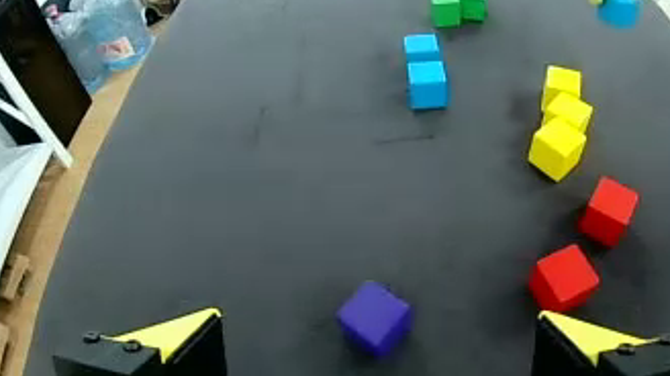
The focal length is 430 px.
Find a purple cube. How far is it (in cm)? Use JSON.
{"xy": [372, 315], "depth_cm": 22.8}
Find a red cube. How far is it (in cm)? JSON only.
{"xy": [605, 221], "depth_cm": 25.6}
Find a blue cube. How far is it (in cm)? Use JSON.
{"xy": [427, 80], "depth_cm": 35.3}
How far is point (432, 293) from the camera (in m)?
0.26
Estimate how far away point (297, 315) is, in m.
0.26
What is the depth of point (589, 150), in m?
0.33
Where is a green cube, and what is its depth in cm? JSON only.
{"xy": [446, 7], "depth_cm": 43.9}
